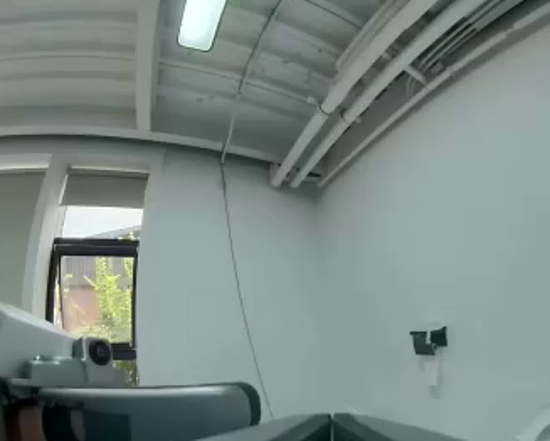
[INFO] distance from camera to the surface at <347, 78>: 1.45 m
[INFO] sensor-to-surface at <199, 192> distance: 2.19 m
[INFO] the surface at <434, 399> camera range: 0.94 m
[INFO] deeper object, the surface at <305, 349> vs the surface at <143, 170>: The surface at <143, 170>
[INFO] 3D distance between the surface at <143, 170> and the surface at <305, 349>: 2.03 m
[INFO] the surface at <325, 246> camera depth: 2.25 m
[INFO] the surface at <540, 278> depth estimate: 0.67 m
[INFO] straight-line distance the surface at <347, 78> to the surface at <540, 278>: 1.45 m
